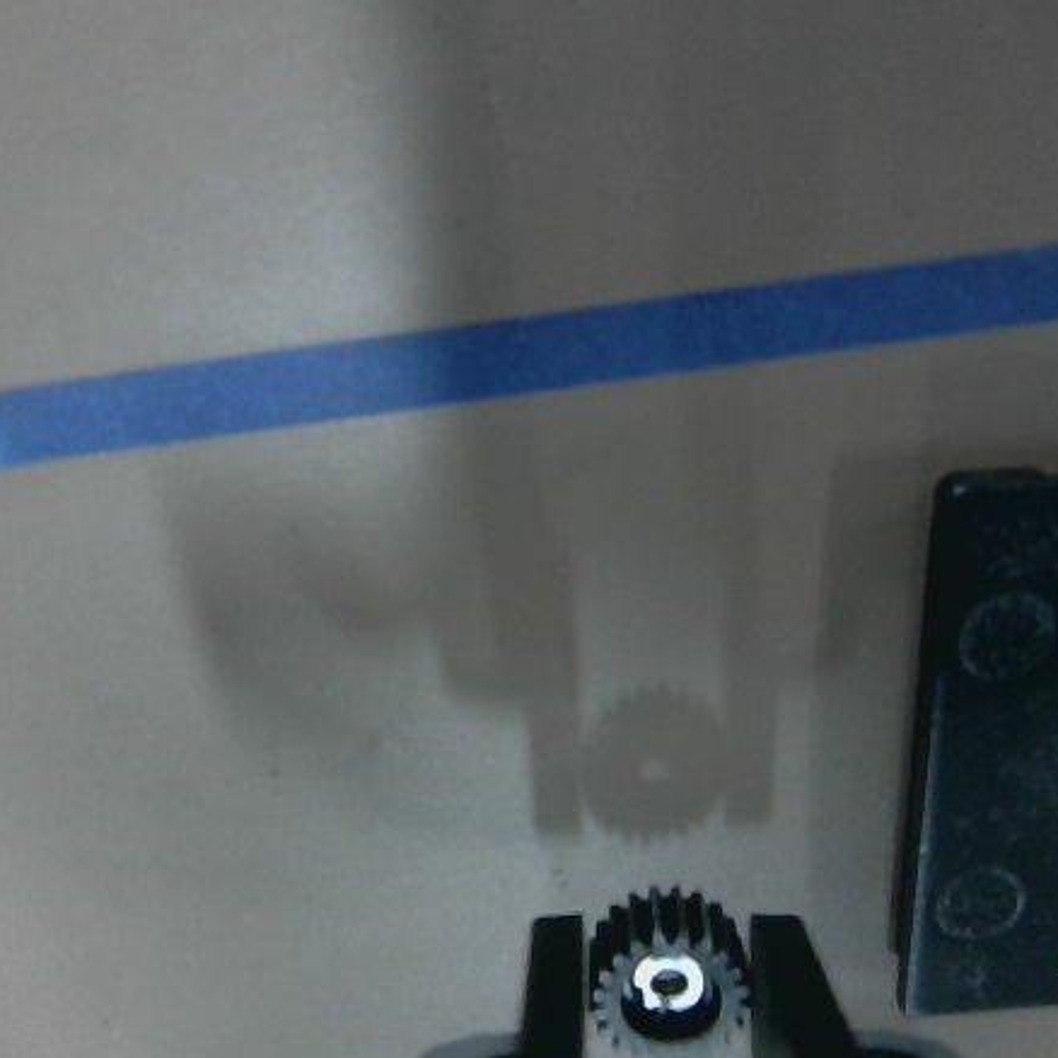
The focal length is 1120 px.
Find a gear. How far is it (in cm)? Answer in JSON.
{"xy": [665, 955], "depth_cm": 15.5}
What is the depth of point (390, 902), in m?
0.177
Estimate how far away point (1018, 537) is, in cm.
14.8
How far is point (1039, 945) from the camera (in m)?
0.174
